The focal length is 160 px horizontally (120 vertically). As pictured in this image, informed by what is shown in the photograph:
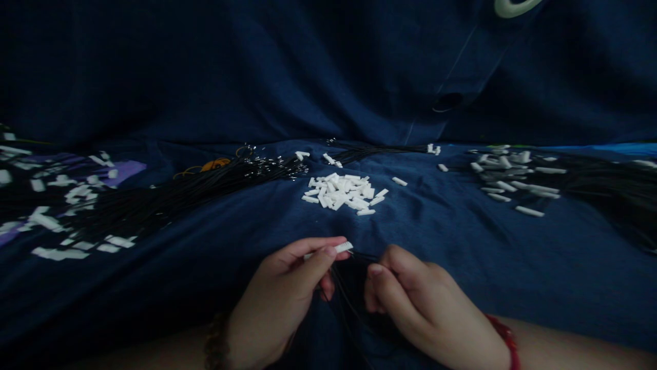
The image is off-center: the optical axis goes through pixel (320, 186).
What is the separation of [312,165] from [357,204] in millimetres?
152

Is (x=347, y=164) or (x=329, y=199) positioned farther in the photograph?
(x=347, y=164)

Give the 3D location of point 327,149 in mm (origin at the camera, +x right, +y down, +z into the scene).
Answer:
(18, -124, 406)

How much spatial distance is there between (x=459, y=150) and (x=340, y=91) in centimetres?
36.0

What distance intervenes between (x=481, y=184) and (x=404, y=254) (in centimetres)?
33.0

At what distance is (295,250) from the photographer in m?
0.167

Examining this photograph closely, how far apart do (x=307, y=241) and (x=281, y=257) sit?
1.24 inches

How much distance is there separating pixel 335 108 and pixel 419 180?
0.265 metres

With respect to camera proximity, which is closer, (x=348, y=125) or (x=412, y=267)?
(x=412, y=267)

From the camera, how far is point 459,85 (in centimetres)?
30.3

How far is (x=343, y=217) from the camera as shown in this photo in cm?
26.0

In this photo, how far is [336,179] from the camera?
1.012ft

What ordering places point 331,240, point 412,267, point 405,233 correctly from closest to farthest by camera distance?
point 412,267, point 331,240, point 405,233

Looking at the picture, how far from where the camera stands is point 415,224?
0.248 m

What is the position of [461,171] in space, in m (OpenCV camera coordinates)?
(0.315, -0.044, 0.362)

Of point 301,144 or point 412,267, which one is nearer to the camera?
point 412,267

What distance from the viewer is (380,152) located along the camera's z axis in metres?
0.397

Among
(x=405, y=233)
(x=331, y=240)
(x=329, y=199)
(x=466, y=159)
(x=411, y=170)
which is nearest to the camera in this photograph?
(x=331, y=240)

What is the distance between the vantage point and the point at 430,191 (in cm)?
30.3

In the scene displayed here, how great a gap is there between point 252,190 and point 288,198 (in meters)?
0.070

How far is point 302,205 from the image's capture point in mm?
278

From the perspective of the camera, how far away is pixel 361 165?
1.200ft

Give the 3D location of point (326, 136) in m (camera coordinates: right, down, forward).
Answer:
(0.016, -0.168, 0.407)
